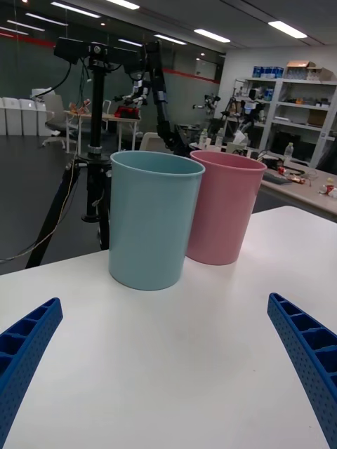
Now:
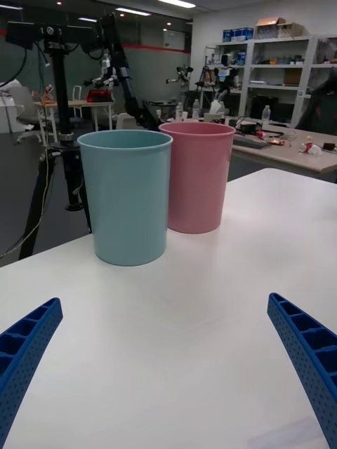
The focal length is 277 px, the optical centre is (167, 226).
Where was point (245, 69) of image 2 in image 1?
[271, 104]
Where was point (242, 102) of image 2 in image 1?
[264, 136]
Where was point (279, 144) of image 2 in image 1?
[299, 183]
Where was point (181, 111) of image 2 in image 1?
[205, 137]
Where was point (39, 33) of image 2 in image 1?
[87, 50]
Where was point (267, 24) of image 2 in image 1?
[298, 66]
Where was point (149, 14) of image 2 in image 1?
[185, 43]
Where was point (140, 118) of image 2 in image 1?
[169, 141]
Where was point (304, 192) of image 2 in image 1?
[325, 236]
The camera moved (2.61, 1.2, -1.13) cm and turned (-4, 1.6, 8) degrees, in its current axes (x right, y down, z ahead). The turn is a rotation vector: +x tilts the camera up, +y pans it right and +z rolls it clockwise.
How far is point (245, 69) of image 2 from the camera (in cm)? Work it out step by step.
Same point in image 1: (271, 104)
Lens distortion: small
Corrected for the turn = (271, 104) rotated by (4, -1.6, -8) degrees = (246, 68)
Shift in x = 246 - 245 = 1 px, too small to triangulate
Estimated depth ~ 674.9 cm
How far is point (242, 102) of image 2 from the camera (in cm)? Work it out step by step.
Same point in image 1: (264, 136)
Lens distortion: small
Corrected for the turn = (264, 136) rotated by (4, -1.6, -8) degrees = (243, 103)
Shift in x = 243 - 242 = 1 px, too small to triangulate
Estimated depth ~ 708.2 cm
